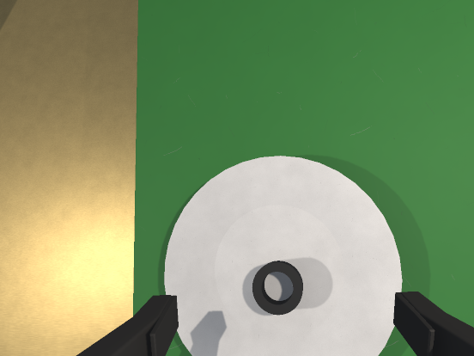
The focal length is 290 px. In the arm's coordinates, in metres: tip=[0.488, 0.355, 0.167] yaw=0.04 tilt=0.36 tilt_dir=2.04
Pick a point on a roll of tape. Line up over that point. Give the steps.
Roll of tape: pixel (269, 301)
Where the gripper would land: (299, 267)
Offset right in the picture ≈ -0.031 m
Offset up in the picture ≈ -0.031 m
Picture right, in the arm's axes = (cos(yaw), sin(yaw)) = (cos(0.04), sin(0.04)) = (0.999, 0.040)
Picture up, in the arm's axes = (-sin(yaw), cos(yaw)) = (-0.040, 0.999)
Move = offset right * picture right + offset up * picture up = -0.031 * (0.999, 0.040) + (-0.031) * (-0.040, 0.999) = (-0.030, -0.032) m
New position = tip + move = (0.488, 0.355) + (-0.030, -0.032) = (0.458, 0.323) m
Distance to move = sqrt((-0.030)^2 + (-0.032)^2) = 0.044 m
Lined up before moving (within 0.02 m)? 0.044 >= 0.02, so no
